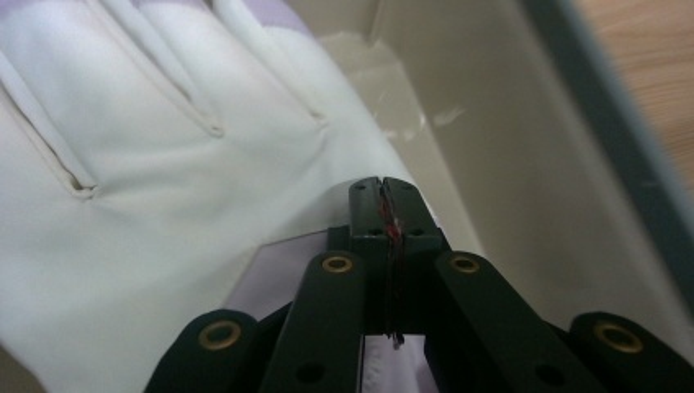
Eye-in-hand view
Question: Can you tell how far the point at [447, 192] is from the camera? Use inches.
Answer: 6.8 inches

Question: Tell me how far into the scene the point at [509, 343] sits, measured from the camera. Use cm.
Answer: 5.1 centimetres

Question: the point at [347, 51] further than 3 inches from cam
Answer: yes

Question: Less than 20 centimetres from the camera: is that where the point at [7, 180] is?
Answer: yes

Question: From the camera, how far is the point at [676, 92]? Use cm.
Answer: 20.5 centimetres

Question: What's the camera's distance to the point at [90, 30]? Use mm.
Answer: 116 millimetres

